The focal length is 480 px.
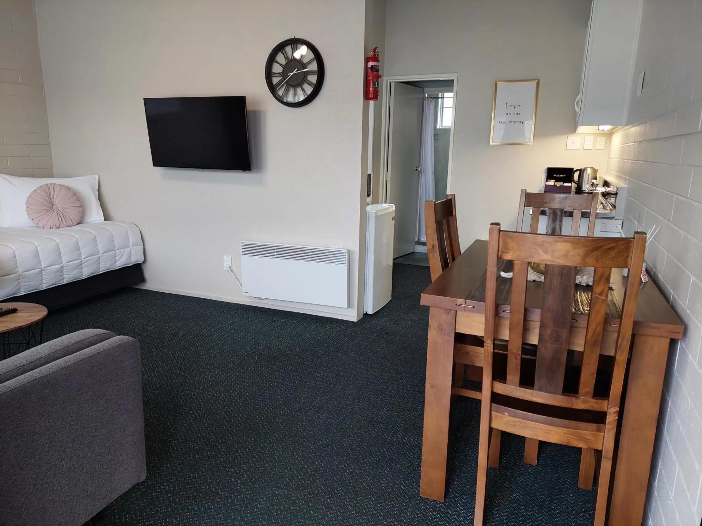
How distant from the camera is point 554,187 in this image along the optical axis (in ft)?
13.0

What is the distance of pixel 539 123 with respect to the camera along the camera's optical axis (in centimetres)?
445

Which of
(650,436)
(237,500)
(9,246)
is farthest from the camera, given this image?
(9,246)

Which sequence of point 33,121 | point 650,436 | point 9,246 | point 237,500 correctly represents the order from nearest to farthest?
point 650,436 → point 237,500 → point 9,246 → point 33,121

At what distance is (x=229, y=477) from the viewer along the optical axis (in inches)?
75.9

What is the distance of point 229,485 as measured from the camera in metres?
1.88

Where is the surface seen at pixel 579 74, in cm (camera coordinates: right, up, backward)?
(203, 167, -426)

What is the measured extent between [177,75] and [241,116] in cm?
79

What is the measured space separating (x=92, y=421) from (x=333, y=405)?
1.26 metres

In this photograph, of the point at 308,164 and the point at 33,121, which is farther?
the point at 33,121

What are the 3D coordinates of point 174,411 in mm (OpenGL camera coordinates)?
(-888, -744, -2412)

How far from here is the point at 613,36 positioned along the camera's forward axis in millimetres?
3074

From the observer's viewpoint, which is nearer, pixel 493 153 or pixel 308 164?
pixel 308 164

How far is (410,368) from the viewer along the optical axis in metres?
2.90

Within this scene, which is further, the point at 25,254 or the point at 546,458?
the point at 25,254

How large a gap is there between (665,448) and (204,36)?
3.85 meters

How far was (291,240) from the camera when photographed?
3.79 metres

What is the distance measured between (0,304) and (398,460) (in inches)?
88.6

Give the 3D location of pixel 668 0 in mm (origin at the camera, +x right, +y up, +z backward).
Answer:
(1459, 1208, -2209)

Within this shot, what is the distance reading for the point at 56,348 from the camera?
4.77 ft

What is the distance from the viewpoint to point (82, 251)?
380 cm

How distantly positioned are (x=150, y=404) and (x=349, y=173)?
201 cm

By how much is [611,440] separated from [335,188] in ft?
8.36
